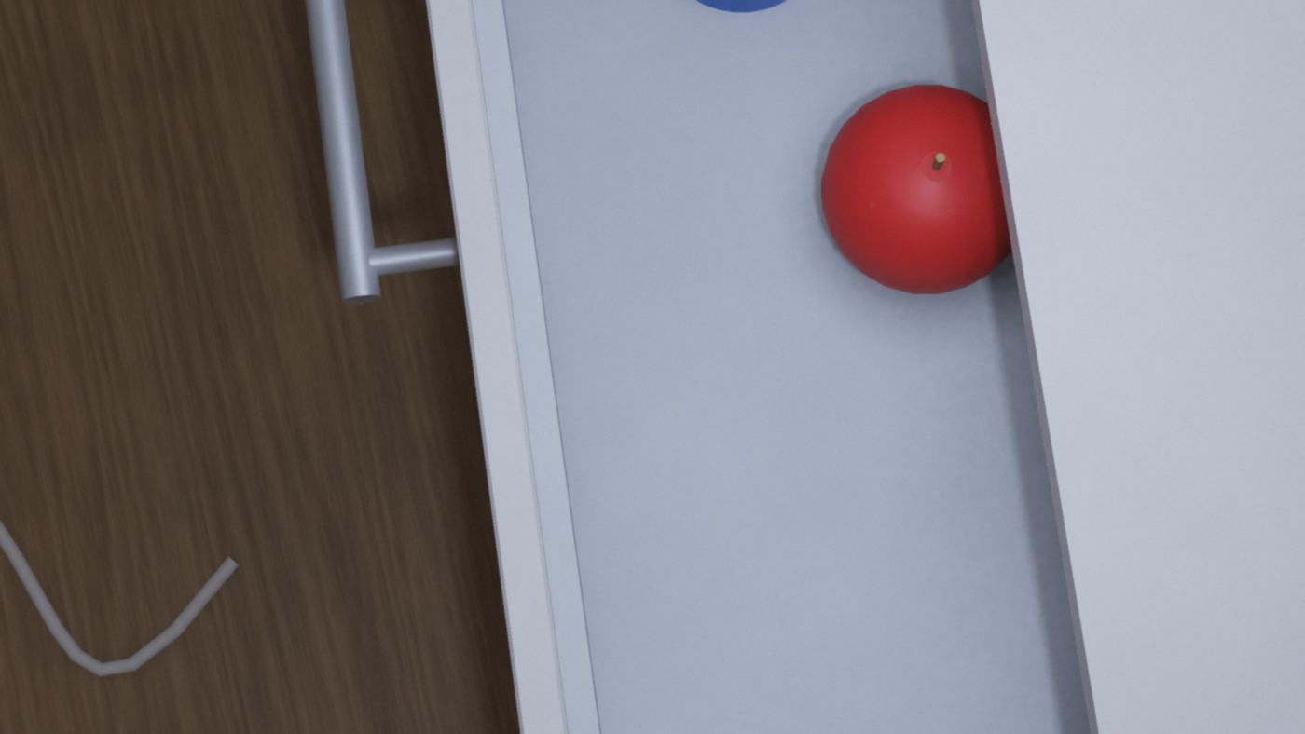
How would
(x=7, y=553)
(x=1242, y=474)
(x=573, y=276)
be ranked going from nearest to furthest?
(x=1242, y=474), (x=573, y=276), (x=7, y=553)

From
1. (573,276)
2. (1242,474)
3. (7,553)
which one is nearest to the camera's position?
(1242,474)

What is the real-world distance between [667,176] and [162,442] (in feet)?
1.246

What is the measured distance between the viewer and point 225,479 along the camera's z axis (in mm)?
1133

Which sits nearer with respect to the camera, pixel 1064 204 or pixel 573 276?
pixel 1064 204

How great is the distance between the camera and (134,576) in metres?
1.126

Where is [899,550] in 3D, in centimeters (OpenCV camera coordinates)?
(7.2, 5.3, 80.9)

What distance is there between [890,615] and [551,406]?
5.04 inches

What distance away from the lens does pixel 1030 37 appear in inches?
28.85

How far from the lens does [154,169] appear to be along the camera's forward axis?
1.155m

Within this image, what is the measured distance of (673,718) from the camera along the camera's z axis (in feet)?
2.626

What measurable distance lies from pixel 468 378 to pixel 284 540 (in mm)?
99

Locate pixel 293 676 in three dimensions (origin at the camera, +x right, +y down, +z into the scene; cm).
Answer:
(-14.4, 12.4, 112.0)

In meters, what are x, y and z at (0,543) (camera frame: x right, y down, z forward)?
(-0.262, 0.071, 1.123)

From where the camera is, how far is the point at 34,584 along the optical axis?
44.10 inches

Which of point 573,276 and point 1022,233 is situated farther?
point 573,276

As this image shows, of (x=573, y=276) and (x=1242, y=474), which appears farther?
(x=573, y=276)

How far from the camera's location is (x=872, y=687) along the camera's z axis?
802mm

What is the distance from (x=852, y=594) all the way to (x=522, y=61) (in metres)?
0.186

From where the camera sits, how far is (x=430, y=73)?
3.812ft

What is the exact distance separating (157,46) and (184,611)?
23.7 centimetres

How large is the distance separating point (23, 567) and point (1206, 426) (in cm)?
56.9

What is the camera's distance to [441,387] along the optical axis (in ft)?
3.740
